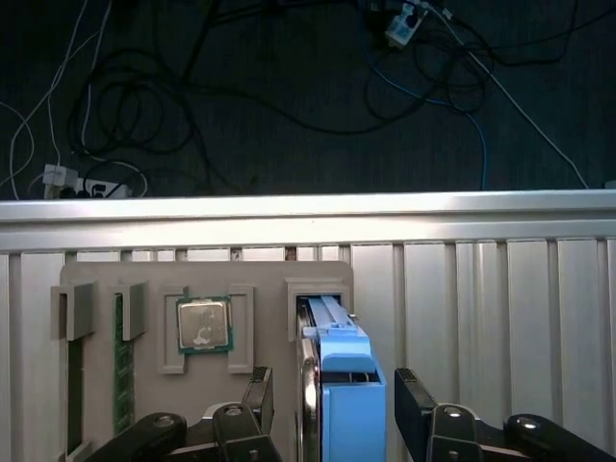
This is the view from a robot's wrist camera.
> Estimate how far the point at (581, 196) lies from the point at (354, 377) in the physical scene.
26.5 cm
> I'd like the distance from the camera to the point at (452, 126).
111.8 cm
> Please report the distance between the lens and the point at (354, 377).
12.4 cm
> Of the point at (267, 55) and the point at (581, 196), which lies nearer to the camera?
the point at (581, 196)
> distance from camera to the point at (600, 64)?
113.2 cm
